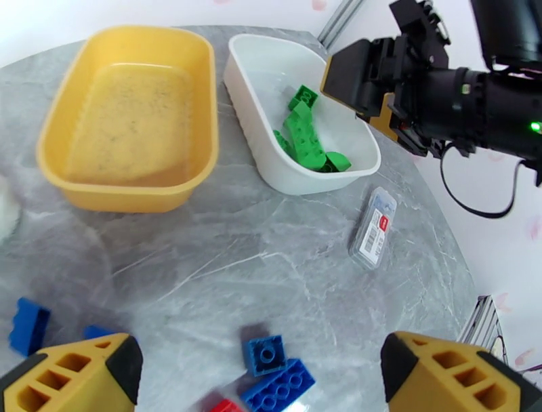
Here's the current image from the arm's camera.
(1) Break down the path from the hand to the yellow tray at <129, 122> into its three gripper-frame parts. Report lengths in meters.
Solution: Left 0.152 metres, up 0.045 metres and forward 0.241 metres
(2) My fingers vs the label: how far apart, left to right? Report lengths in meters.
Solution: Right 0.138 metres
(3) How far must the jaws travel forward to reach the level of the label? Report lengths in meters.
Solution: 0.236 metres
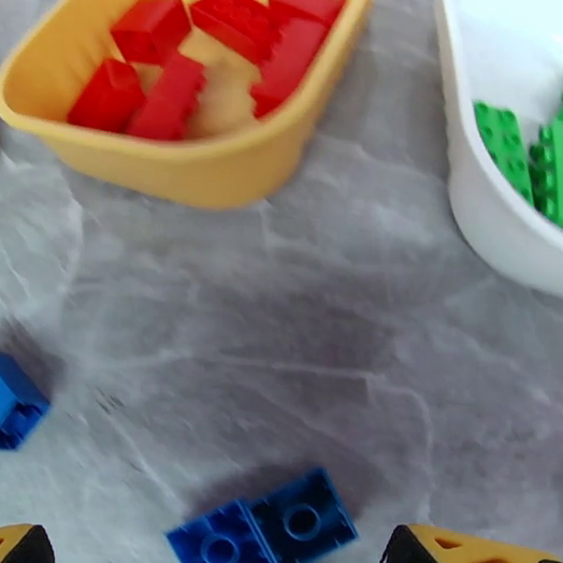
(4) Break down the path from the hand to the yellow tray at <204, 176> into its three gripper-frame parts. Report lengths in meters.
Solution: Left 0.006 metres, up 0.060 metres and forward 0.120 metres
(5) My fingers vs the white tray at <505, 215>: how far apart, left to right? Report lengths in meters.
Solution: Right 0.101 metres
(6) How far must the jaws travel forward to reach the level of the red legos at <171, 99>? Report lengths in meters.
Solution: 0.164 metres
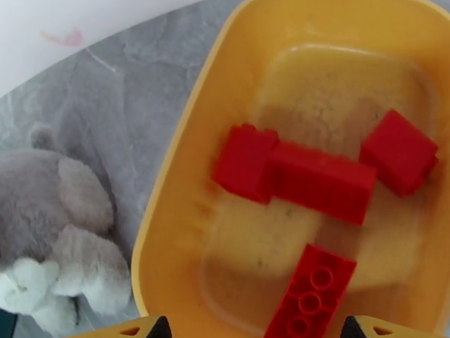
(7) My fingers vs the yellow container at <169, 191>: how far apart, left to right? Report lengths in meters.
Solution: Left 0.049 metres
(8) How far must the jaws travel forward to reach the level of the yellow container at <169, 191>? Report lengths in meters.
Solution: 0.095 metres
